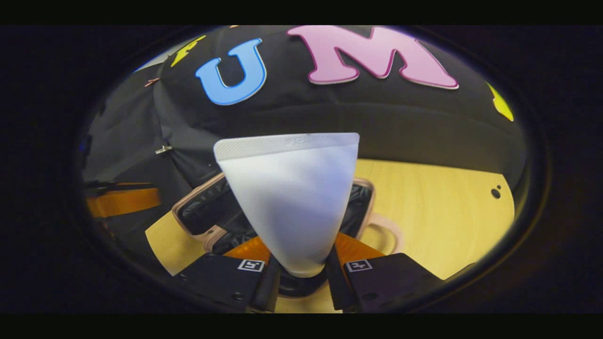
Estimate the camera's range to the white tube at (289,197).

~0.056 meters

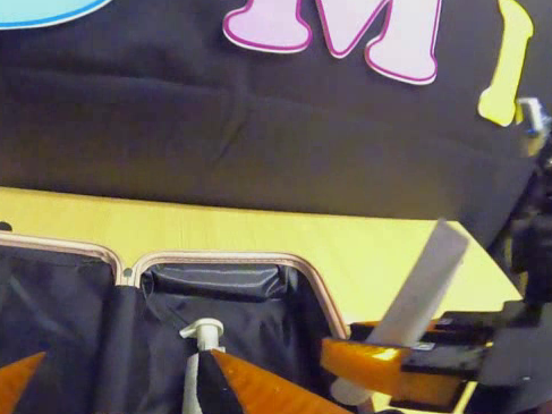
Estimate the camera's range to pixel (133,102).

~0.418 meters

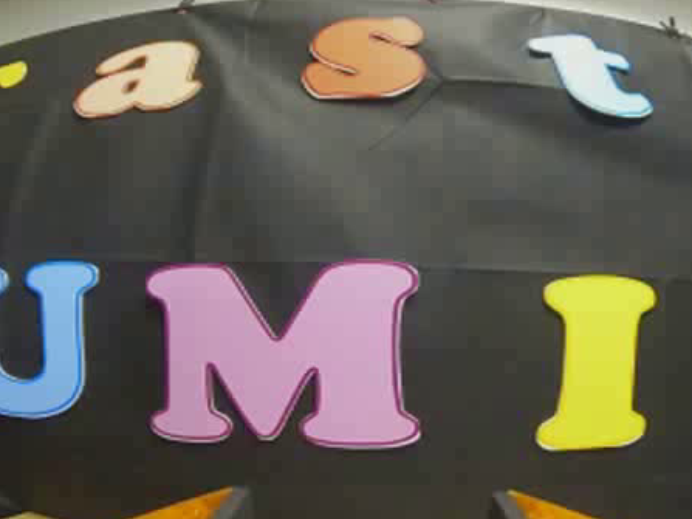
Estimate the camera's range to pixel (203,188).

~0.738 meters

